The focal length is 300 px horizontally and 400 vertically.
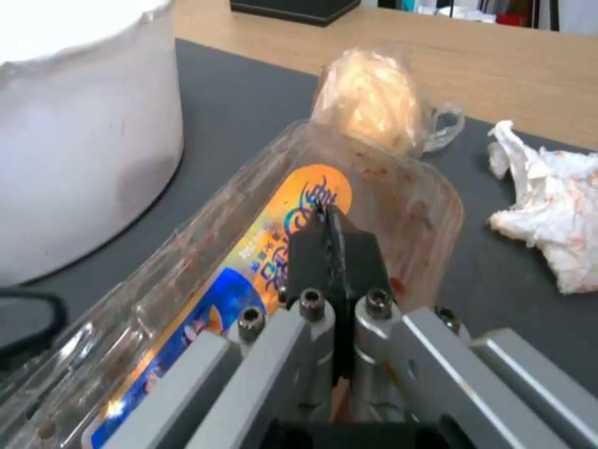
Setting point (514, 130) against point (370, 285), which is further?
point (514, 130)

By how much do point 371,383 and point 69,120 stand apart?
16.8 centimetres

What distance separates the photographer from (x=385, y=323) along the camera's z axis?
8.6 centimetres

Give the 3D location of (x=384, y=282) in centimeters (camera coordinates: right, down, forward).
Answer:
(2.7, 1.5, 9.9)

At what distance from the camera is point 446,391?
0.064m

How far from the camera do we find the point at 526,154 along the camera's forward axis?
196 mm

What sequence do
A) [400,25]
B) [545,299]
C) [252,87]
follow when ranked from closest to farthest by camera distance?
[545,299] < [252,87] < [400,25]

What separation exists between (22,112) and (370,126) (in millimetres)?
181

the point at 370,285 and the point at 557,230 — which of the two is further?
the point at 557,230

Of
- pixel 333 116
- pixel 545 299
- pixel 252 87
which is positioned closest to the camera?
pixel 545 299

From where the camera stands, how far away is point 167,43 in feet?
0.658

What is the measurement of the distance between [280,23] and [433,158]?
1.164 feet

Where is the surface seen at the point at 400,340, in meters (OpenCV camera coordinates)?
(0.026, 0.023, 0.078)

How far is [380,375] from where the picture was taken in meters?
0.087

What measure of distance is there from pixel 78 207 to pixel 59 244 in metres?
0.021

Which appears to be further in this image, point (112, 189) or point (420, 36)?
point (420, 36)

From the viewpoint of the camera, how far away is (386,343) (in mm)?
83

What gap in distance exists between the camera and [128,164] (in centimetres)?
19.1

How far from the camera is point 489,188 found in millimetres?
212

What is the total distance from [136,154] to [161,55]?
5.0 centimetres

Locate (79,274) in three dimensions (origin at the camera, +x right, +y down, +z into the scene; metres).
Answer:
(-0.138, 0.025, 0.189)

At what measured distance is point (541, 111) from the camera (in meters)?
0.274
